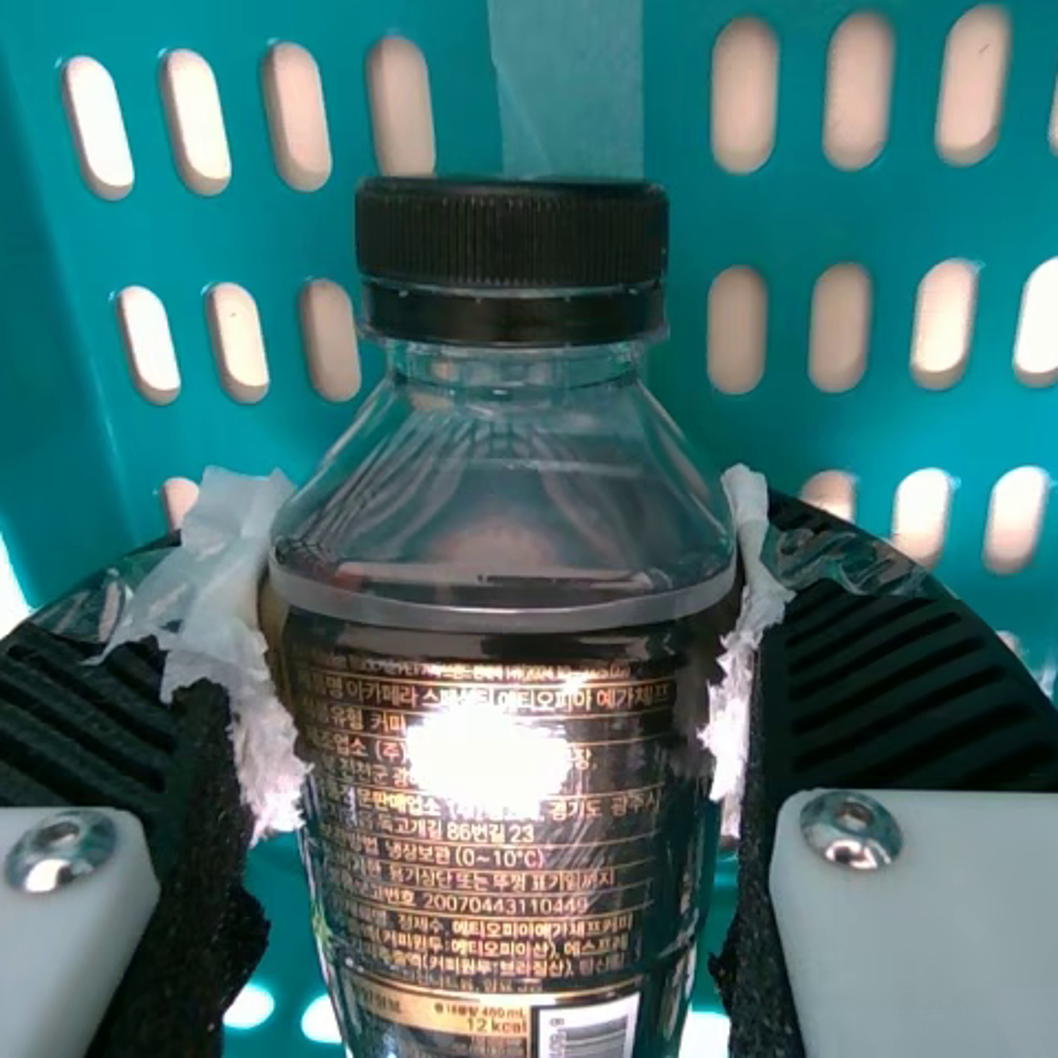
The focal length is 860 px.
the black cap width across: 0.017 m
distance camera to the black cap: 0.094 m
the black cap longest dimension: 0.036 m
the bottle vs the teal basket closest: the bottle
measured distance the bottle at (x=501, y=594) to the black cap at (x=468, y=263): 0.036 m
